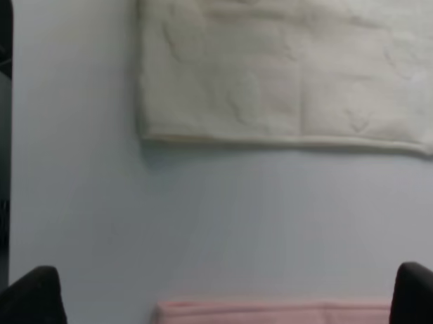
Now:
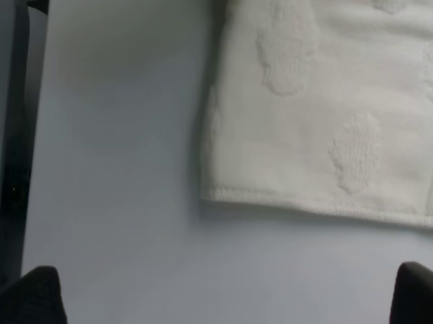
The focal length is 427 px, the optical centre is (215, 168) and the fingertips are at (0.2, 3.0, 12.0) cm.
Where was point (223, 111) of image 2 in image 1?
[147, 75]
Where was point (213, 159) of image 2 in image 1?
[145, 107]
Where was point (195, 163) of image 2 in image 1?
[135, 118]
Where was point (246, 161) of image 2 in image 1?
[169, 107]
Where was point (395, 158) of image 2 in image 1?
[272, 99]
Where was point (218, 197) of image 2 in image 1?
[152, 131]
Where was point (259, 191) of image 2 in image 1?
[182, 127]
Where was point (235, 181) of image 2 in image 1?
[163, 121]
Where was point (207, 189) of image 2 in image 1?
[145, 129]
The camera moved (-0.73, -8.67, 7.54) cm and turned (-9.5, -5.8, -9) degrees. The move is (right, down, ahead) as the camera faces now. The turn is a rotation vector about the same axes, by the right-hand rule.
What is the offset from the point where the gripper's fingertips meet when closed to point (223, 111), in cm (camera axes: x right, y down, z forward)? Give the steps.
In image 1: (147, 75)
Lens distortion: small
With the camera's turn undone = (147, 75) rotated by (9.5, 5.8, 9) degrees = (210, -8)
Disparity in y = -8 - 111 = -119 px
Pixels from centre = -8 - 168 = -176 px
Depth = (focal length * move down - pixels from centre * move ahead) / disparity = (427 * (-8.67) - (-176) * 7.54) / (-119) = (-3702.09 - (-1327.04)) / (-119) = -2375.05 / (-119) = 20.0 cm
Right of the camera = (x - centre x) * depth / focal length = (223 - 215) * 20.0 / 427 = 0.4 cm
Down from the camera = (y - centre y) * depth / focal length = (111 - 168) * 20.0 / 427 = -2.7 cm
Offset = (right, down, depth) - fingertips = (0.4, -2.7, 20.0) - (0.2, 3.0, 12.0) = (0.2, -5.7, 8.0) cm
If I closed now, would that point be between the fingertips? no
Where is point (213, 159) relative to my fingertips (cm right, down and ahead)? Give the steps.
In image 1: (145, 107)
Lens distortion: small
With the camera's turn undone = (145, 107) rotated by (9.5, 5.8, 9) degrees = (203, 26)
Disparity in y = 26 - 159 = -133 px
Pixels from centre = 26 - 168 = -142 px
Depth = (focal length * move down - pixels from centre * move ahead) / disparity = (427 * (-8.67) - (-142) * 7.54) / (-133) = (-3702.09 - (-1070.68)) / (-133) = -2631.41 / (-133) = 19.8 cm
Right of the camera = (x - centre x) * depth / focal length = (213 - 215) * 19.8 / 427 = -0.1 cm
Down from the camera = (y - centre y) * depth / focal length = (159 - 168) * 19.8 / 427 = -0.4 cm
Offset = (right, down, depth) - fingertips = (-0.1, -0.4, 19.8) - (0.2, 3.0, 12.0) = (-0.3, -3.4, 7.8) cm
If I closed now, would that point be between the fingertips? no
